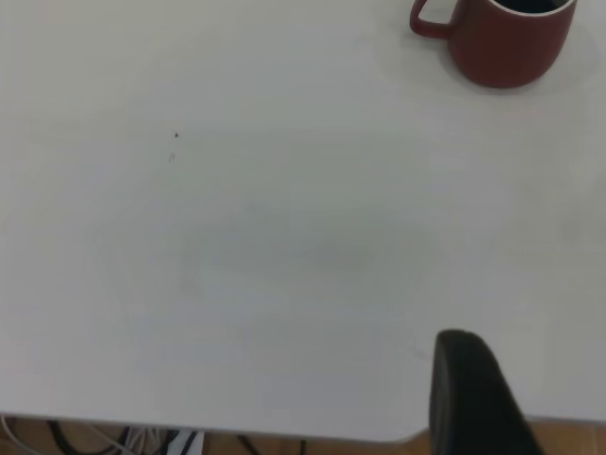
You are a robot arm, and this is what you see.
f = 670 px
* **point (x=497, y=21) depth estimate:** 0.532 metres
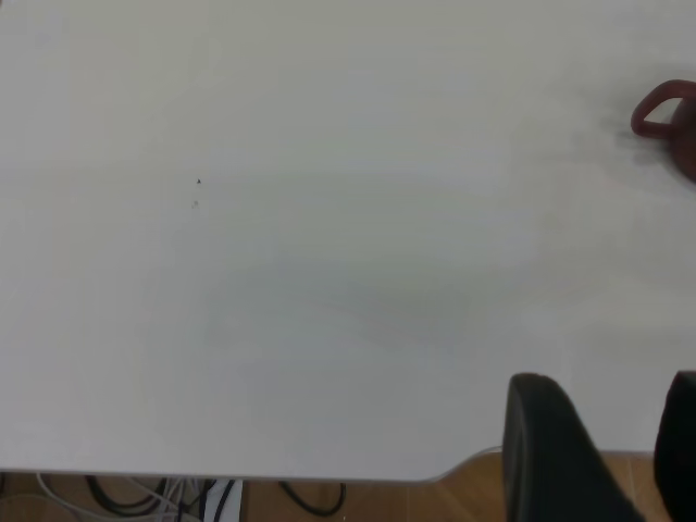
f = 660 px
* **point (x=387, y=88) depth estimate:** 0.617 metres
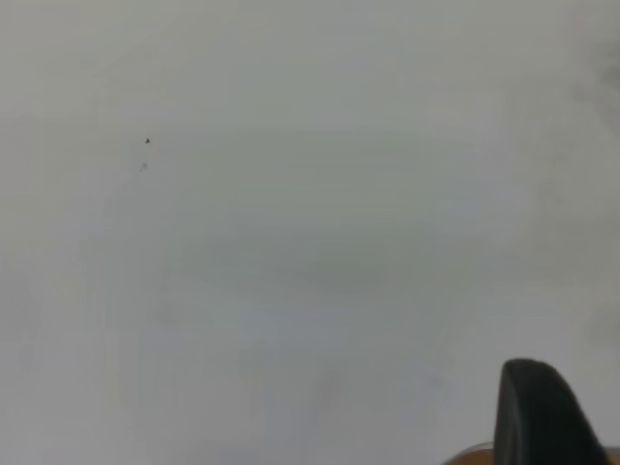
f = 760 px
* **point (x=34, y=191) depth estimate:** 0.561 metres
